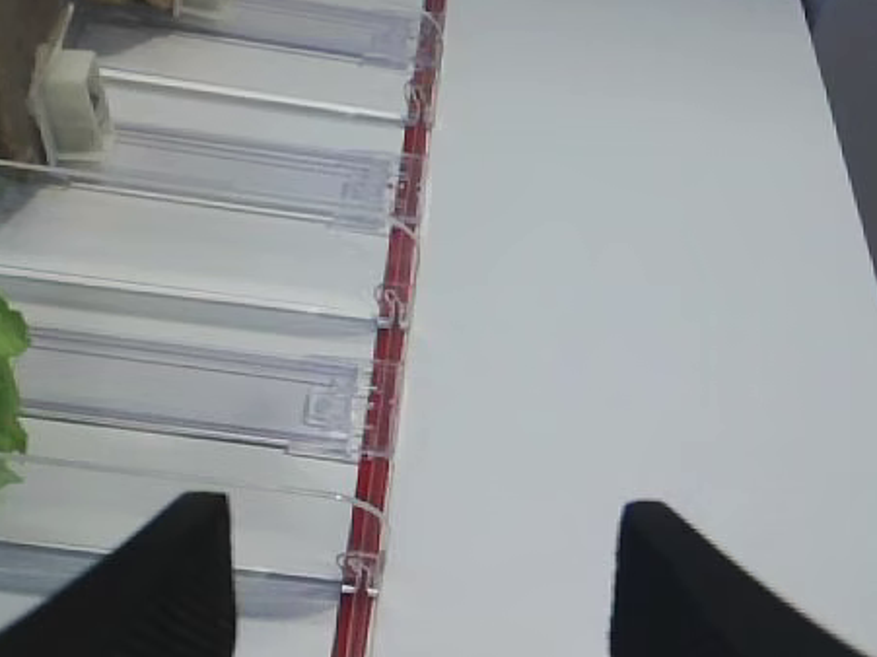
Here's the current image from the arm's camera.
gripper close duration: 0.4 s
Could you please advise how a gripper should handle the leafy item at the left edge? Gently, without crushing the leaves
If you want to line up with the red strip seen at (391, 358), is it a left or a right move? left
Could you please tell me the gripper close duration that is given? 0.4 s
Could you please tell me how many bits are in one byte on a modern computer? Eight bits
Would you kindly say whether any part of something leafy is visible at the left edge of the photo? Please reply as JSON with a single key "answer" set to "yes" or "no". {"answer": "yes"}
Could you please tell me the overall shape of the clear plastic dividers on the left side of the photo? Long and narrow
